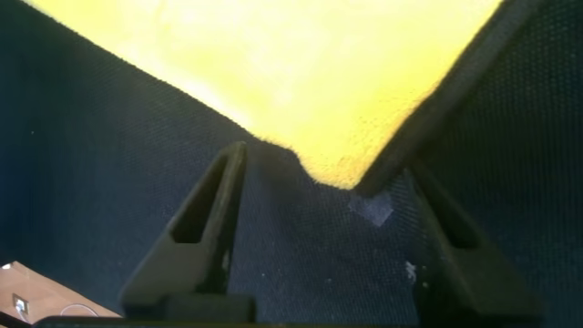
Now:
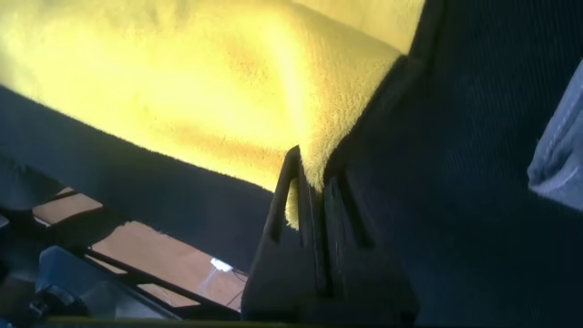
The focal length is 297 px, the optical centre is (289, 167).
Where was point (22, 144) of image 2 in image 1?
out of view
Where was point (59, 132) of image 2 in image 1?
out of view
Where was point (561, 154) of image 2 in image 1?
out of view
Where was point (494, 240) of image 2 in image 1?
out of view
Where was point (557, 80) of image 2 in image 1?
out of view
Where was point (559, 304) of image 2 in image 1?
out of view
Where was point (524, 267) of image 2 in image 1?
out of view
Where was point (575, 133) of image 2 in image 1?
out of view
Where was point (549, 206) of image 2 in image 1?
out of view
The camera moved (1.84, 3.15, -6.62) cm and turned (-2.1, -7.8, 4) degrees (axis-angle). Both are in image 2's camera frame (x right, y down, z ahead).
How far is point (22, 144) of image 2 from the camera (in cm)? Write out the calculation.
Match in image 1: out of view, so can't triangulate
Depth by eye: about 32.4 cm
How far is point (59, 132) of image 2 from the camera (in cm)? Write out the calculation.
Match in image 1: out of view, so can't triangulate
Depth by eye: about 29.6 cm
